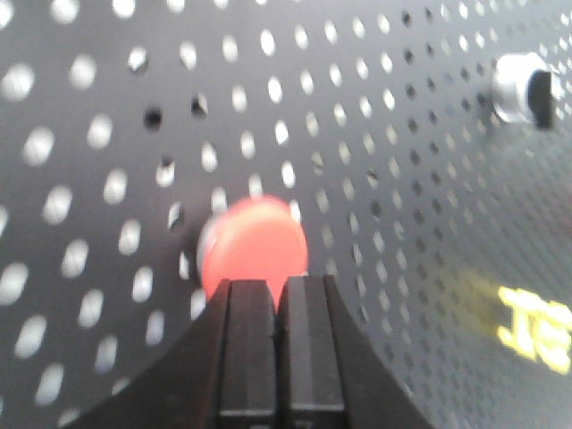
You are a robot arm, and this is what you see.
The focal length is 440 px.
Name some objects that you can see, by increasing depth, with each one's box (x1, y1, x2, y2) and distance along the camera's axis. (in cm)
black perforated metal panel: [0, 0, 572, 429]; 13.8 cm
red round button: [199, 197, 308, 307]; 14.4 cm
silver metal knob: [492, 53, 558, 129]; 26.3 cm

